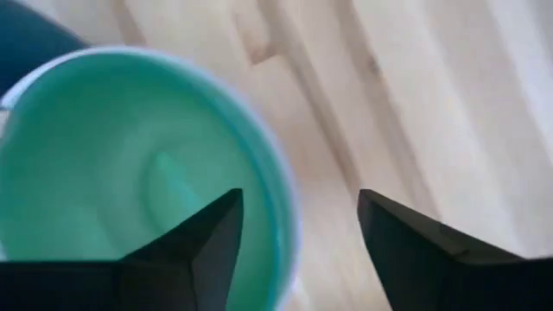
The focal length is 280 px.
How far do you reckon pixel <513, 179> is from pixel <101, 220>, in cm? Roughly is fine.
The Euclidean distance from pixel <513, 179> to pixel <101, 220> measures 30 centimetres.

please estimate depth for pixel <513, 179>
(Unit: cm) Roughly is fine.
In this image, the depth of pixel <513, 179> is roughly 21 centimetres.

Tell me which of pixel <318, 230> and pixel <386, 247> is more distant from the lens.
Of pixel <318, 230> and pixel <386, 247>, the one sitting further away is pixel <318, 230>.

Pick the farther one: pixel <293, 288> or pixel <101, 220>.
Out of pixel <293, 288> and pixel <101, 220>, the one further from the camera is pixel <293, 288>.

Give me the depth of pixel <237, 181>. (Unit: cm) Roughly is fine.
Pixel <237, 181> lies at roughly 20 centimetres from the camera.

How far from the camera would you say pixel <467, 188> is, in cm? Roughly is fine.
In this image, the depth of pixel <467, 188> is roughly 21 centimetres.

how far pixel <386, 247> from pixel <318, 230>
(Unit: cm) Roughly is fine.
Pixel <318, 230> lies at a distance from pixel <386, 247> of about 15 centimetres.

